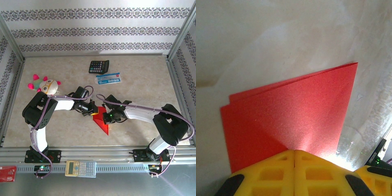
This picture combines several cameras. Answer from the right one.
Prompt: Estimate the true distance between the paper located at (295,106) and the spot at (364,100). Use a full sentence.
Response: The paper located at (295,106) and the spot at (364,100) sit about 11.9 centimeters from each other.

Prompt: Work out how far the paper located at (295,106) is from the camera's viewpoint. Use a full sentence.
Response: The distance from the camera to the paper located at (295,106) is 7.9 centimeters.

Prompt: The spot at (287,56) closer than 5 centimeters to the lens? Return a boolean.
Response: False

